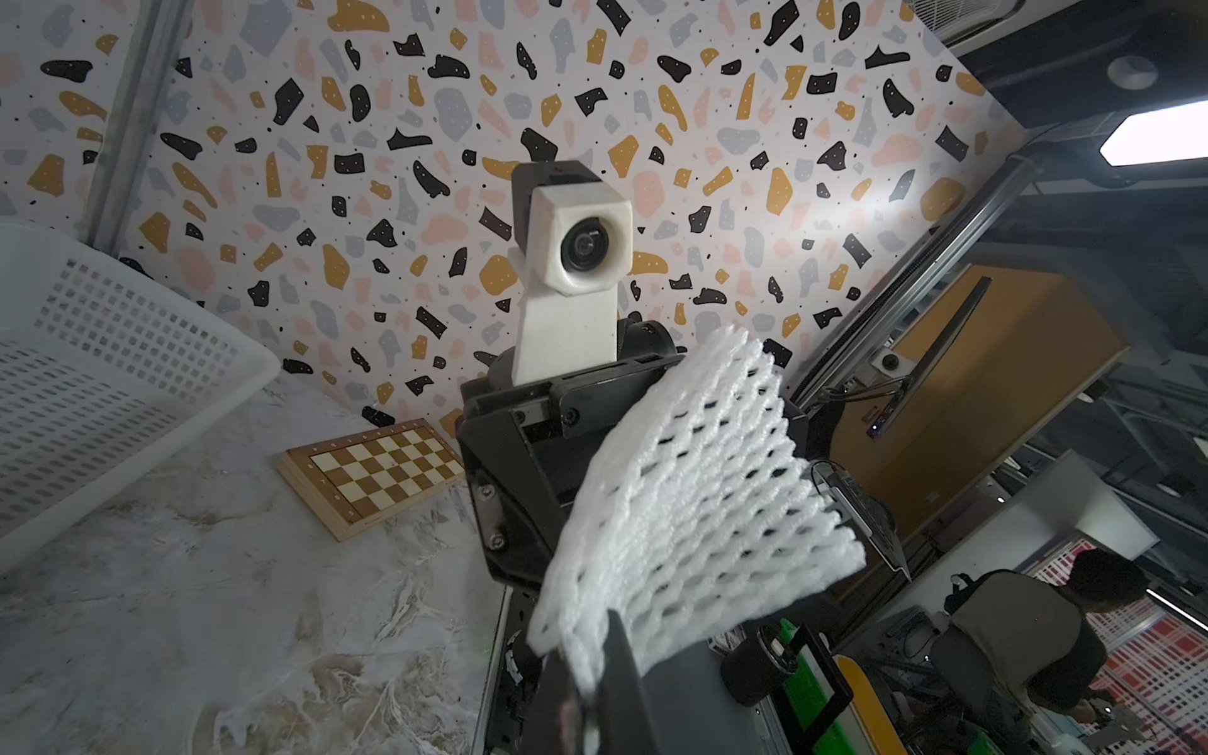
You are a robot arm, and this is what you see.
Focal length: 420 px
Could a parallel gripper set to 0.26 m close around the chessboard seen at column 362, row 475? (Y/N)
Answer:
Y
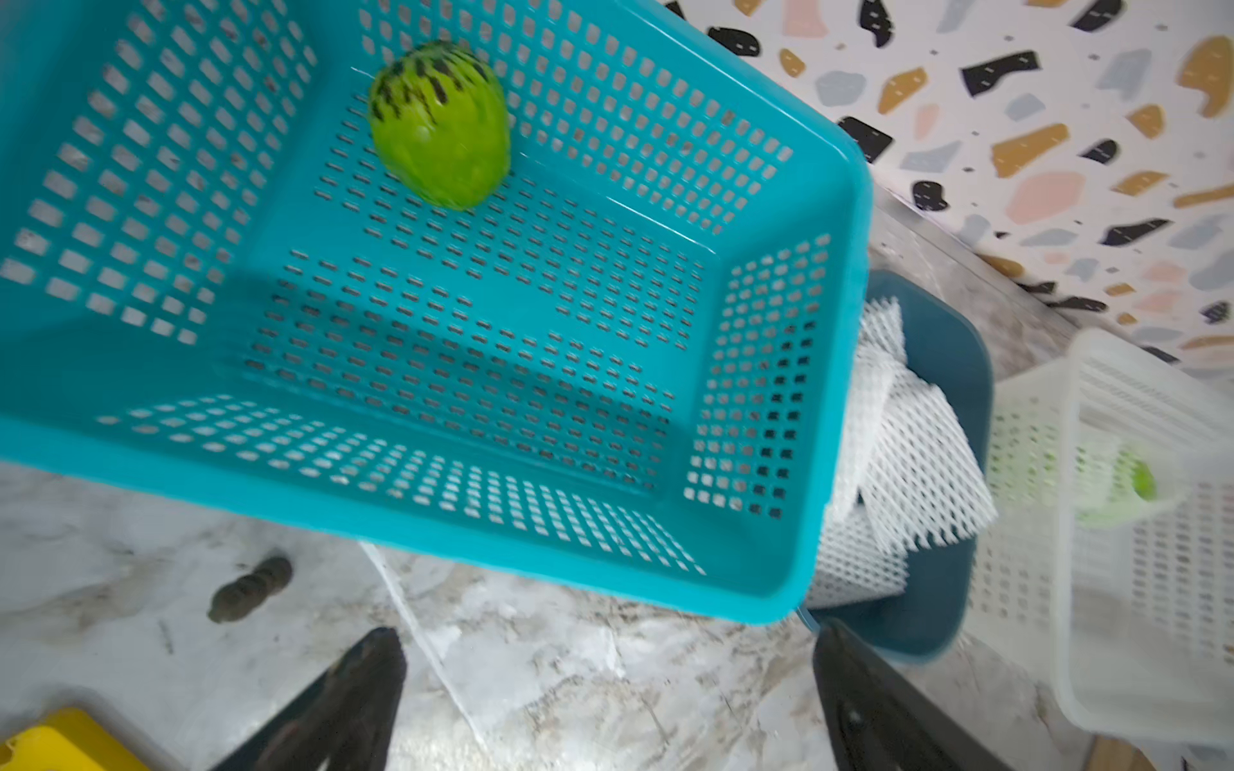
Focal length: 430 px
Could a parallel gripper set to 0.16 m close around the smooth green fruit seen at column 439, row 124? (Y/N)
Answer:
Y
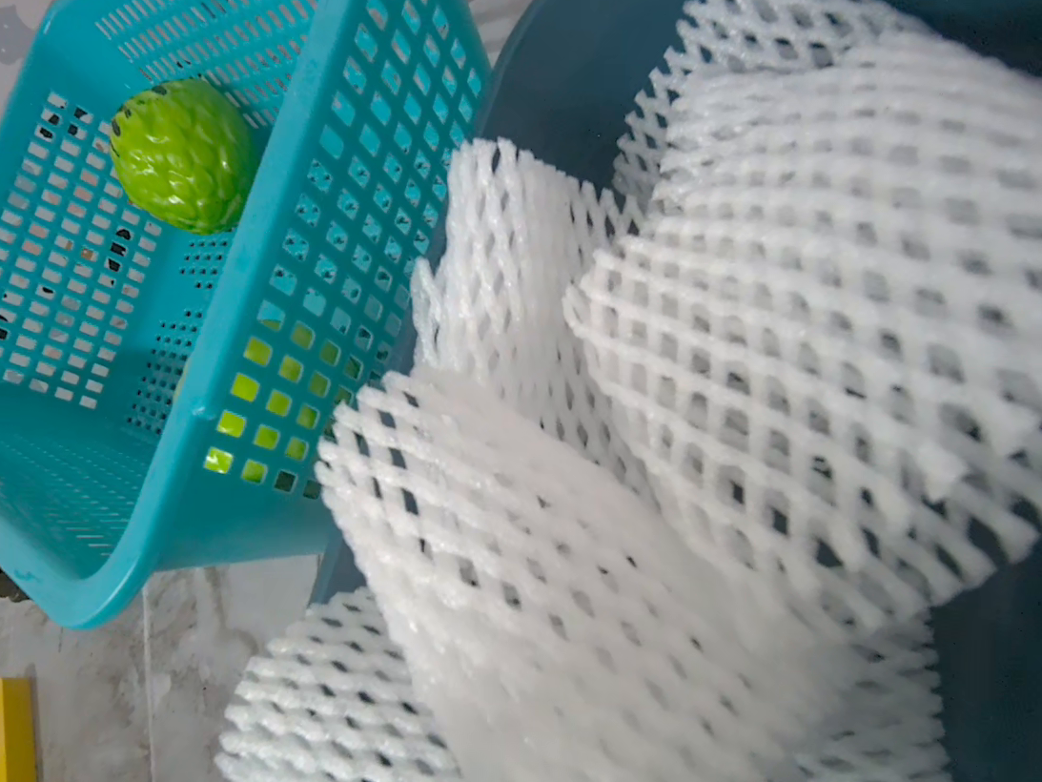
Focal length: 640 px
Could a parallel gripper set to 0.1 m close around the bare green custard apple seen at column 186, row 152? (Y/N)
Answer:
Y
